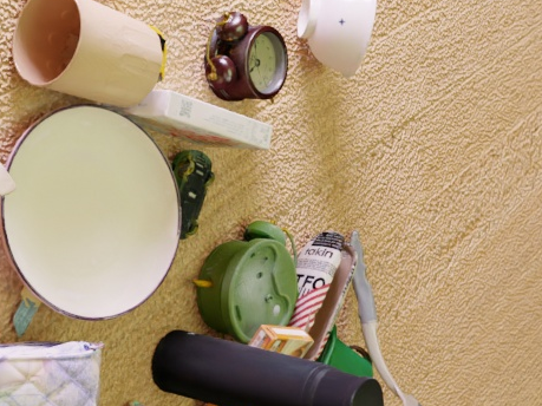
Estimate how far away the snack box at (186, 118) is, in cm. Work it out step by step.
Opposite edges: (134, 105), (269, 148)
True size ≈ 13.6 cm
Size in the image = √((269 − 134)² + (148 − 105)²) = 142 px
Focal length ≈ 1080 px
Distance from the camera = focal length × true size ÷ size in the image = 1080 × 13.6 ÷ 142 = 103.4 cm
